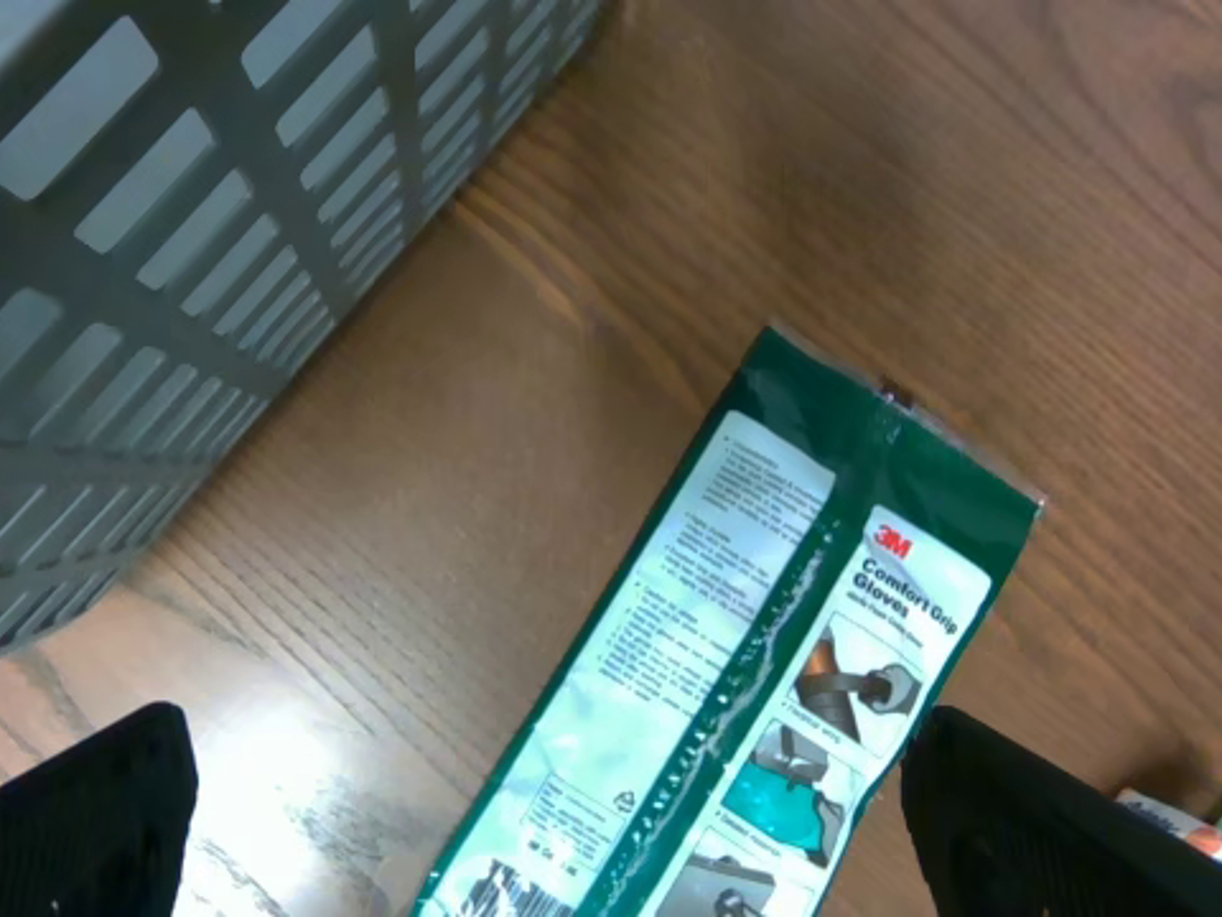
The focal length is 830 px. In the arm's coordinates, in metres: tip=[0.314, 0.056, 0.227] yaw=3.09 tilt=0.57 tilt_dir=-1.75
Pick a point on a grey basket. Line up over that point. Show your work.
Grey basket: at (19, 332)
Where the gripper would land: (492, 611)
Offset right in the image: about -0.077 m
Offset up in the image: about 0.055 m
Image right, in the arm's axes = (cos(yaw), sin(yaw)) = (cos(3.09), sin(3.09)) = (-0.999, 0.052)
Image up, in the arm's axes = (-sin(yaw), cos(yaw)) = (-0.052, -0.999)
Move = offset right * image right + offset up * image up = -0.077 * (-0.999, 0.052) + 0.055 * (-0.052, -0.999) = (0.074, -0.059) m
Target = tip + move = (0.314, 0.056) + (0.074, -0.059) = (0.388, -0.003) m
Length of the move = sqrt(0.074^2 + (-0.059)^2) = 0.095 m
Already lined up (within 0.02 m)? 0.095 >= 0.02, so no
